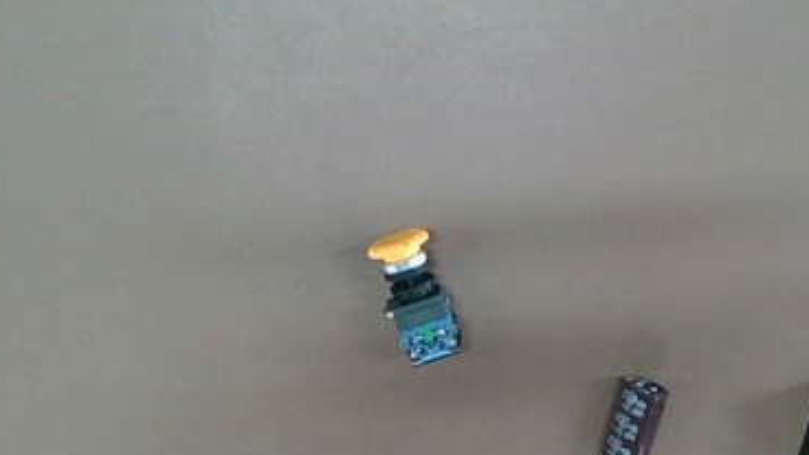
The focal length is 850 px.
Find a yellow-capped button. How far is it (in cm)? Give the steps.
Pixel: (399, 247)
Edges: (370, 257), (427, 238)
Apparent size = sqrt((427 - 370)^2 + (257 - 238)^2) = 60 px
True size: about 3.6 cm
Depth = focal length * true size / apparent size = 850 * 3.6 / 60 = 51.0 cm
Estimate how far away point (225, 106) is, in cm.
52.5
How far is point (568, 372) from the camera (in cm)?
55.6
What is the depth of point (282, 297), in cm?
54.7
